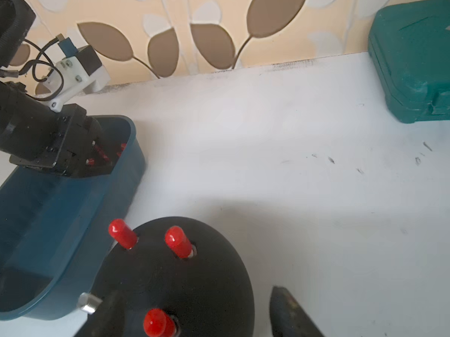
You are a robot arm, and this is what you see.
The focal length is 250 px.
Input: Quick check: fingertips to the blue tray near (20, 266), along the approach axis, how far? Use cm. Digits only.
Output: 17.8
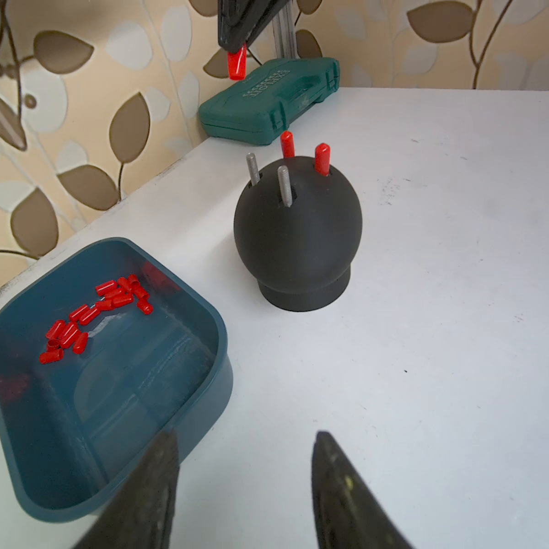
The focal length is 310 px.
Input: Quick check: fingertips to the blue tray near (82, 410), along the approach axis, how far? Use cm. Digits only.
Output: 14.3
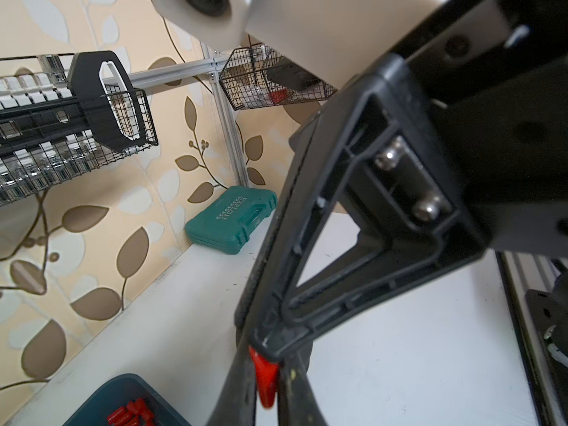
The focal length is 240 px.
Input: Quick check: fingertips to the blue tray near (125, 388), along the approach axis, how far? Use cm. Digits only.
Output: 14.7
